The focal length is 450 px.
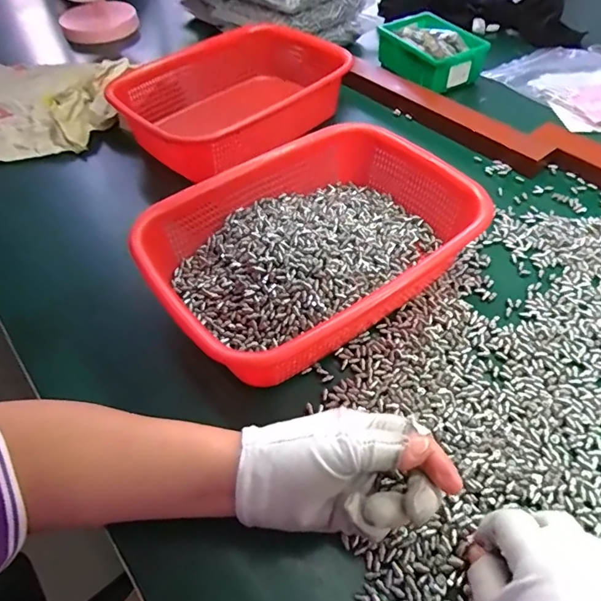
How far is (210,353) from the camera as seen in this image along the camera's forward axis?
318mm

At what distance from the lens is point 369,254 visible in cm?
42.6

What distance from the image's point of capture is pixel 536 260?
443mm

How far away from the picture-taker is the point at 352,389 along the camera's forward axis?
1.191 feet

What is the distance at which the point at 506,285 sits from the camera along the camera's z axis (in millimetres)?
426

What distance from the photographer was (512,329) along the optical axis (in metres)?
0.393

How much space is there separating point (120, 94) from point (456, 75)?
46.1cm

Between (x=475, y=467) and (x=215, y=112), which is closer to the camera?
(x=475, y=467)

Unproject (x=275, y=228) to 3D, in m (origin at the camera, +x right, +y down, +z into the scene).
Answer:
(-0.023, -0.067, 0.421)

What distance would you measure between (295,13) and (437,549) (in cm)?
71.0

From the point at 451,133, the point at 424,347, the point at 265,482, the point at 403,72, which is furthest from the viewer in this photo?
the point at 403,72

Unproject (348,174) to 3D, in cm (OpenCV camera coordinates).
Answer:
(5.4, -14.2, 51.0)

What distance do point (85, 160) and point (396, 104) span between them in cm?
42.5

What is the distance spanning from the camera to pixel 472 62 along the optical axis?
637 mm

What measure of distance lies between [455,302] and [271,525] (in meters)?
0.251

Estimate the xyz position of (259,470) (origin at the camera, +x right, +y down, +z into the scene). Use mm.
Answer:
(-23, 94, 251)

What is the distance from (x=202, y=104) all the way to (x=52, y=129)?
0.207m

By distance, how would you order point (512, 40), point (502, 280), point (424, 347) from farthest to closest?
point (512, 40), point (502, 280), point (424, 347)

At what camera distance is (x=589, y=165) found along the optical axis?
515 mm

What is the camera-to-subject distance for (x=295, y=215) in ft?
1.464

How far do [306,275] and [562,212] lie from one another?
0.301m

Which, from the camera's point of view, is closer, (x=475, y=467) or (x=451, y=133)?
(x=475, y=467)

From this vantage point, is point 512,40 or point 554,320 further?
point 512,40
